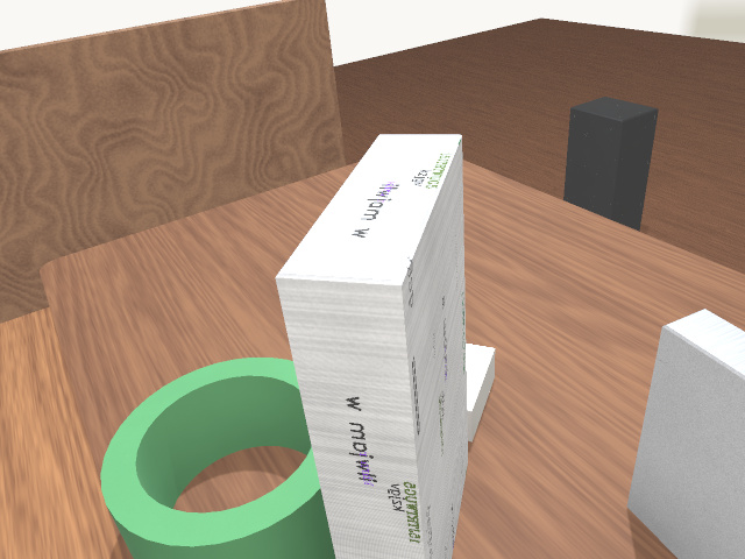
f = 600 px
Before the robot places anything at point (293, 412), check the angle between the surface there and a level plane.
about 90 degrees
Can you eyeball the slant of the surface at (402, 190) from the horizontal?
about 0 degrees
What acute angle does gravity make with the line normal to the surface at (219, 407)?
about 90 degrees
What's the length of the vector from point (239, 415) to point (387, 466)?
about 0.155 m
